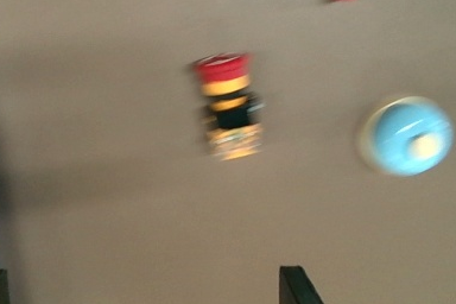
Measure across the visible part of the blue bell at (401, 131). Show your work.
Actual size ≈ 5.9 cm
Endpoints: (388, 104), (422, 172)
Apparent size = √((422 − 388)² + (172 − 104)²) = 76 px
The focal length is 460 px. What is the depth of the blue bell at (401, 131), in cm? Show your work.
Distance from the camera = focal length × actual size ÷ apparent size = 460 × 5.9 ÷ 76 = 35.7 cm
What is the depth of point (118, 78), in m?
0.363
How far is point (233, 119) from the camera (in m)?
0.348
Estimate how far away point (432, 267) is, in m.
0.414
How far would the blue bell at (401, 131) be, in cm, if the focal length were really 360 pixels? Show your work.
Distance from the camera = focal length × actual size ÷ apparent size = 360 × 5.9 ÷ 76 = 27.9 cm
